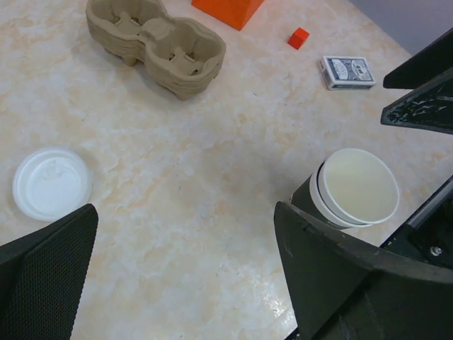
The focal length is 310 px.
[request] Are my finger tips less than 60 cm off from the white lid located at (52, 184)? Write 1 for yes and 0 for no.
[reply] 1
